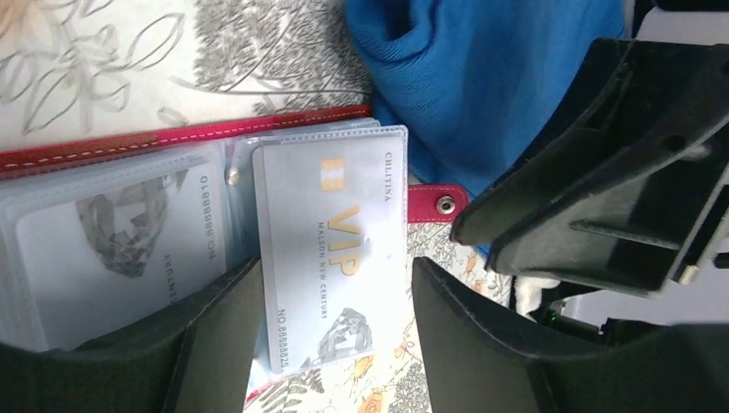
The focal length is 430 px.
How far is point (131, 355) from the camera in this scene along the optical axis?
56 millimetres

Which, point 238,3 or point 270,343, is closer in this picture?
point 238,3

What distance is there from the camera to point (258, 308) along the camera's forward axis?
137 millimetres

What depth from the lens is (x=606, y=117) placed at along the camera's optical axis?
0.203 metres

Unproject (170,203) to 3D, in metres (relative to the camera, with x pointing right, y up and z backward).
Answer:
(-0.052, 0.001, -0.112)

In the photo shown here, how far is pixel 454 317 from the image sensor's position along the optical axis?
3.72 inches

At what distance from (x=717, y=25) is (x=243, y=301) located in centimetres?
22.4

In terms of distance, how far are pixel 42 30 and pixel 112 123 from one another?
25mm

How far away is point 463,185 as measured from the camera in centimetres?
24.5

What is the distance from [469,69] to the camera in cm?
19.6

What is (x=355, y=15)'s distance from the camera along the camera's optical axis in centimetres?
15.9

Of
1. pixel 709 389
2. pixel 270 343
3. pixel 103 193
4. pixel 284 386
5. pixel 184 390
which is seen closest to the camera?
pixel 709 389

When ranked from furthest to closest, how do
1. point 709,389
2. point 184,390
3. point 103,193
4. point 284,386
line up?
1. point 284,386
2. point 103,193
3. point 184,390
4. point 709,389

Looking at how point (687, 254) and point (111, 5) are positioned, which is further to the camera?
point (687, 254)

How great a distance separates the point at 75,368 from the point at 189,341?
34 mm

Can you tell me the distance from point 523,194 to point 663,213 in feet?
0.179

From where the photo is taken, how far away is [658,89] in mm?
192

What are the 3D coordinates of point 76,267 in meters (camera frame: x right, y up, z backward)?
(-0.065, -0.014, -0.092)

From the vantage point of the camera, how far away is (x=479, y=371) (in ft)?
0.254

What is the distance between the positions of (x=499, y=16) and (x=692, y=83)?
0.087m

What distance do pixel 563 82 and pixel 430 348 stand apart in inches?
11.22

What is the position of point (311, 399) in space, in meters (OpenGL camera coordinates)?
(-0.025, -0.090, -0.197)

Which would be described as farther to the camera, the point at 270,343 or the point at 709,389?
the point at 270,343
